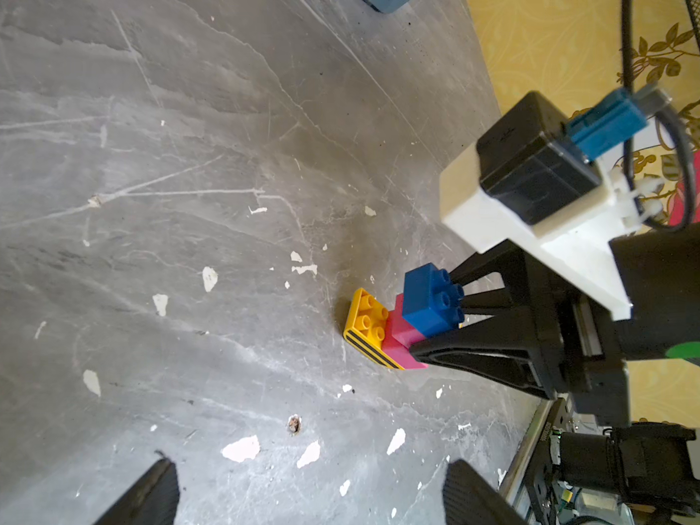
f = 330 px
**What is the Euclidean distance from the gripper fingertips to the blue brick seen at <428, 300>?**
12.8 cm

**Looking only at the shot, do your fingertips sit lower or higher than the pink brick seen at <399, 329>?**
lower

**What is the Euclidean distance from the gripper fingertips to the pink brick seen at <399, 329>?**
14.2 cm

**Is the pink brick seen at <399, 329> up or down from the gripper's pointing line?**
down

